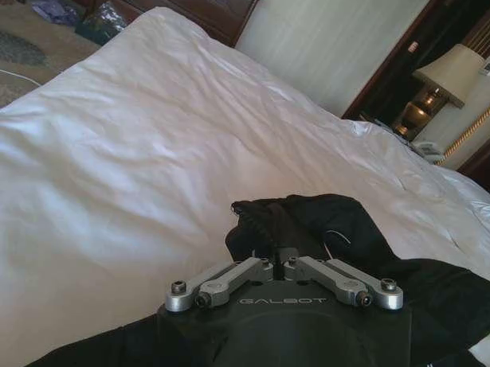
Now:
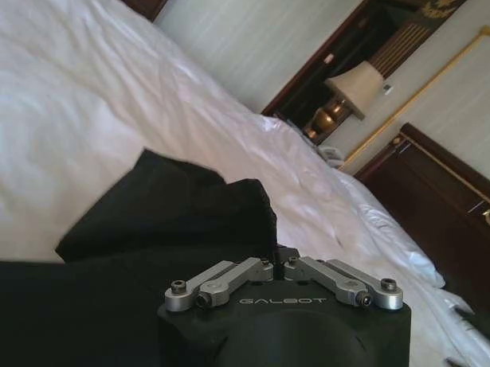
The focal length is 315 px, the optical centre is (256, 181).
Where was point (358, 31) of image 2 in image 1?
[446, 10]
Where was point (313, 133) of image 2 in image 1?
[404, 129]
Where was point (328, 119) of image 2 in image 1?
[421, 112]
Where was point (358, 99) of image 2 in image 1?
[455, 86]
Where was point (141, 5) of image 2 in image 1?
[223, 33]
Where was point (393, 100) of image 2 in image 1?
out of view
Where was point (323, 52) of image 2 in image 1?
[406, 41]
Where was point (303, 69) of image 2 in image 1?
[385, 63]
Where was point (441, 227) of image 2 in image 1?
out of view
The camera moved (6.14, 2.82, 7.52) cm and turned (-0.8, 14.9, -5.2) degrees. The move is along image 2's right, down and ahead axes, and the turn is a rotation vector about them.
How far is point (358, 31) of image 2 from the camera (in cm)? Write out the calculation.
Match in image 1: (446, 10)
Lens distortion: small
Without the rotation = (446, 10) rotated by (0.8, -14.9, 5.2) degrees = (361, 37)
Shift in y = 37 - 31 = 6 px, too small to triangulate
Depth ~ 343.1 cm
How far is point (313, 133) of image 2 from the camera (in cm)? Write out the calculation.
Match in image 1: (404, 129)
Lens distortion: small
Without the rotation = (404, 129) rotated by (0.8, -14.9, 5.2) degrees = (317, 138)
Shift in y = 138 - 133 = 5 px, too small to triangulate
Depth ~ 261.8 cm
